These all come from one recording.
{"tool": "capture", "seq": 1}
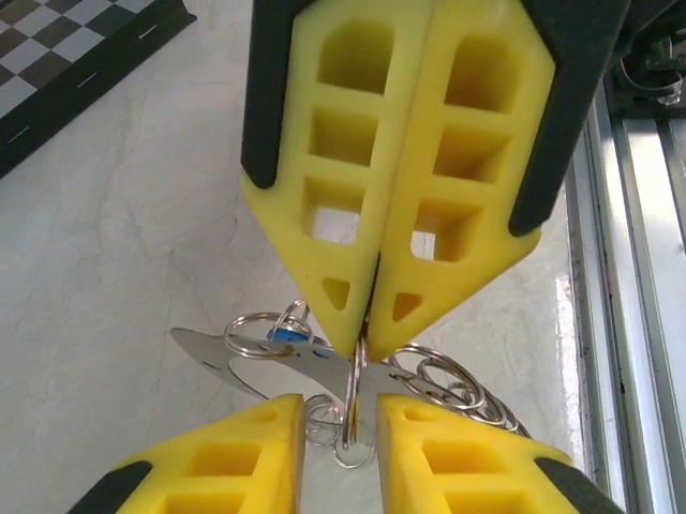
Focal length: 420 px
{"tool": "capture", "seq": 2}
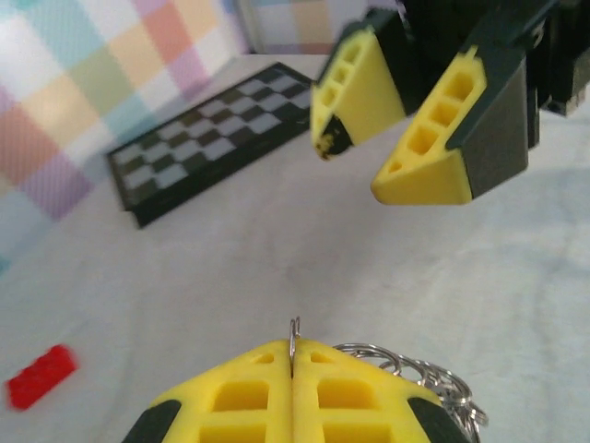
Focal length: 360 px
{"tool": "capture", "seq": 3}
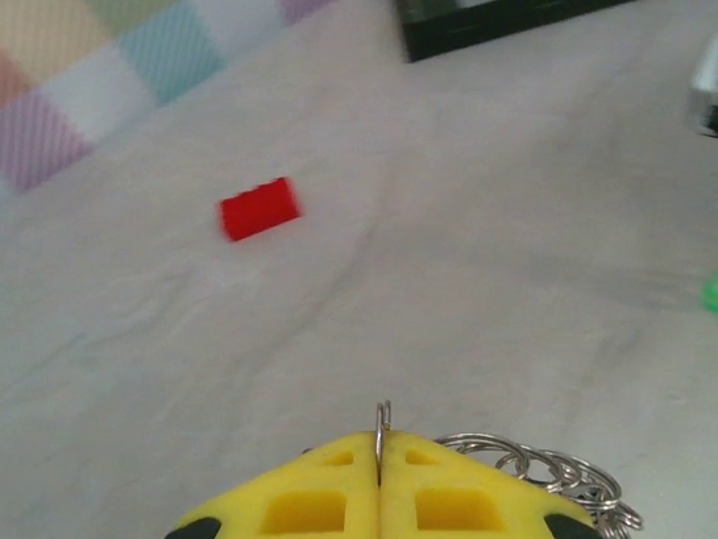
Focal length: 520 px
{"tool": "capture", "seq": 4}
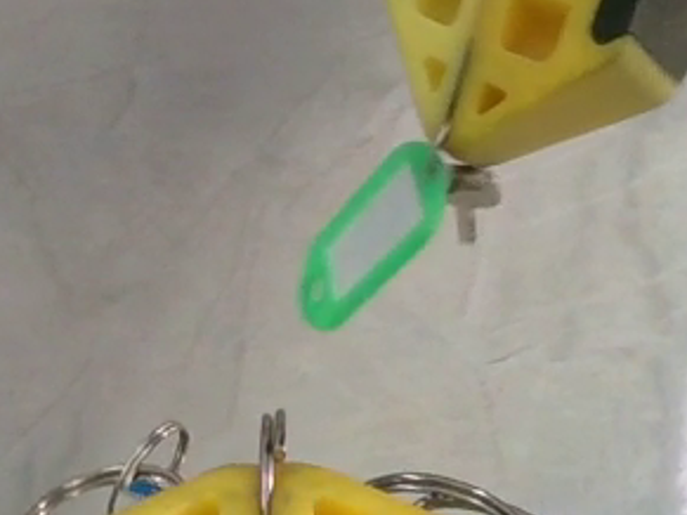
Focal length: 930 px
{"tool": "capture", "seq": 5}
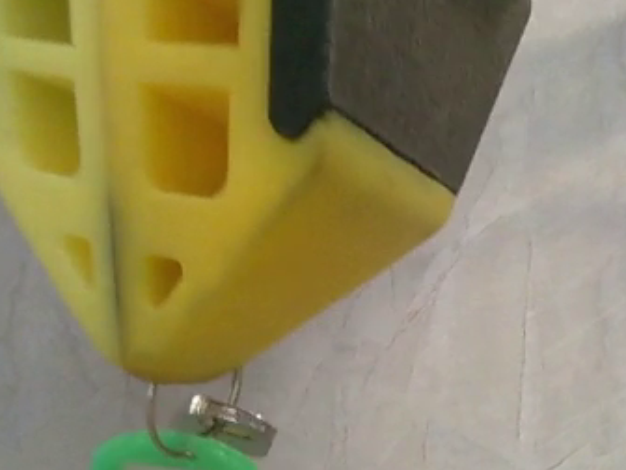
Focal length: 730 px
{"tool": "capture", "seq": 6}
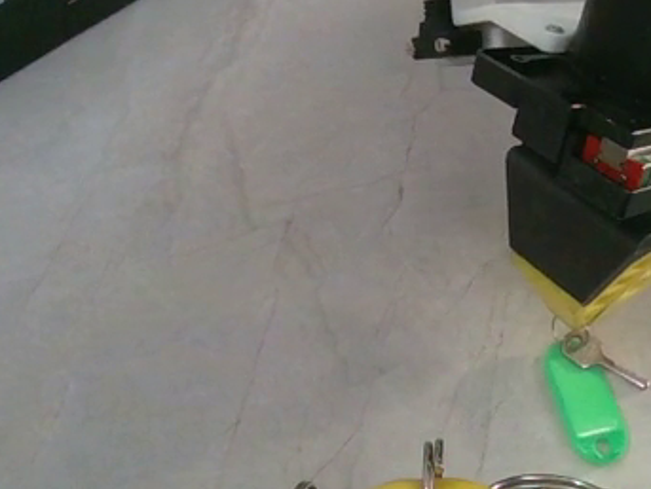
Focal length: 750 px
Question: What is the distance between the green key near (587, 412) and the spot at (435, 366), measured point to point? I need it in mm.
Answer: About 62 mm

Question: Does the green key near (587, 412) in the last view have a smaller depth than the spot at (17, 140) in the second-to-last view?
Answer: No

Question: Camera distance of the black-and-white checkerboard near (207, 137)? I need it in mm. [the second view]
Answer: About 562 mm

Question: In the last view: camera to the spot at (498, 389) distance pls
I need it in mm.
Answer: About 285 mm

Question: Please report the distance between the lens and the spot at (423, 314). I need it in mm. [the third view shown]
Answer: About 350 mm

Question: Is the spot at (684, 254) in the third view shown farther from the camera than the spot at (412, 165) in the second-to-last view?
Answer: Yes

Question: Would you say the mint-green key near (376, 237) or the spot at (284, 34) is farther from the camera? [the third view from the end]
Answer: The spot at (284, 34)

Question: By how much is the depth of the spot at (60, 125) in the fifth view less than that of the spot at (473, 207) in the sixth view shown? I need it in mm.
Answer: 247 mm

